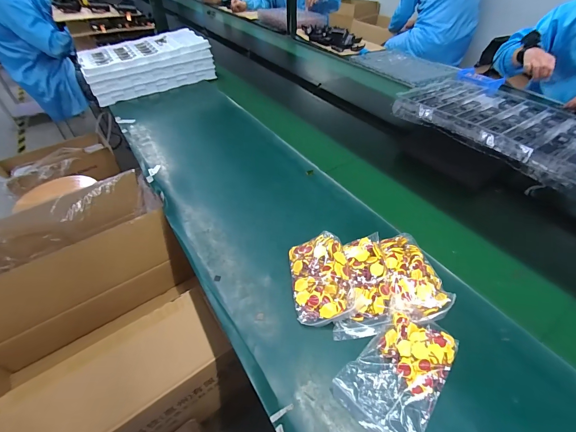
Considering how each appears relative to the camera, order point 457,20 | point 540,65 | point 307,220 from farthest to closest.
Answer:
point 457,20 → point 540,65 → point 307,220

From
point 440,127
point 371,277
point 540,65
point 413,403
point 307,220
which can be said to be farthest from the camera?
point 540,65

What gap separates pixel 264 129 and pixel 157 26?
76.0 centimetres

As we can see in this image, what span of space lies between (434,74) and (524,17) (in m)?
1.483

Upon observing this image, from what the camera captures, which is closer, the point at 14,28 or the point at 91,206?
the point at 91,206

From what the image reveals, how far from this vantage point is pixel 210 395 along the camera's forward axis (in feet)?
2.239

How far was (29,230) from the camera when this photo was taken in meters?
0.783

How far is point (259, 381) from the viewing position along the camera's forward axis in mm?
389

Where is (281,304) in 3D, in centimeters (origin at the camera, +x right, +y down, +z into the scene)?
(-0.9, 14.2, 46.2)

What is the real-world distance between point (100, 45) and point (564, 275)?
151.4 centimetres

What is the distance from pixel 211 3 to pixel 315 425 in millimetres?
2572

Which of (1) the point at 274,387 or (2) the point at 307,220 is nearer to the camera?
(1) the point at 274,387

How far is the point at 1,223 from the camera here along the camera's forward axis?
770 millimetres

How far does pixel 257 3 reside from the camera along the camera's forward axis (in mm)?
2076

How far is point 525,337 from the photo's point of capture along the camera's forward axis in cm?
40.4

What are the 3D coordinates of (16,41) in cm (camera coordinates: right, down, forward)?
(-126.0, -81.1, 134.9)

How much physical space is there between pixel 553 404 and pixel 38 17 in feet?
6.769

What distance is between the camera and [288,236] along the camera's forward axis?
1.865 ft

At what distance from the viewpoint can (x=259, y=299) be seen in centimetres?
47.2

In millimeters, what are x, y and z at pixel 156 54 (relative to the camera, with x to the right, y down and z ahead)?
(-440, -541, 970)

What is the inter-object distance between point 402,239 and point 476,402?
0.246m

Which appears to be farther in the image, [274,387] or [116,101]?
[116,101]

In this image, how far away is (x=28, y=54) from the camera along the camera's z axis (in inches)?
55.48
